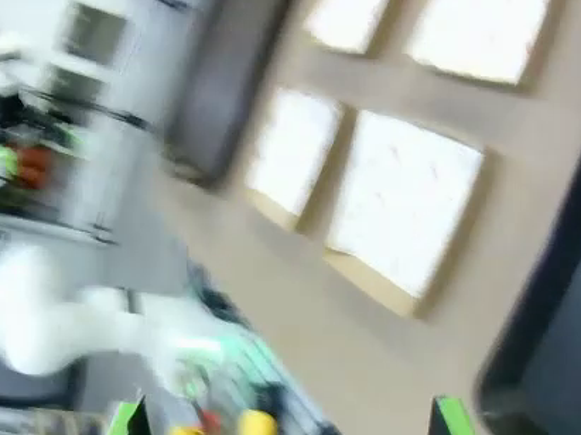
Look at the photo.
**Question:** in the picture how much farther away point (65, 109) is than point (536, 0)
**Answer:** About 134.9 inches

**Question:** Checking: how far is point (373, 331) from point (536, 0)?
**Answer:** About 12.6 inches

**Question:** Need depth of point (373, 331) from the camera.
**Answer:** About 17.4 inches

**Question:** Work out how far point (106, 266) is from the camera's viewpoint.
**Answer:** About 158.4 inches

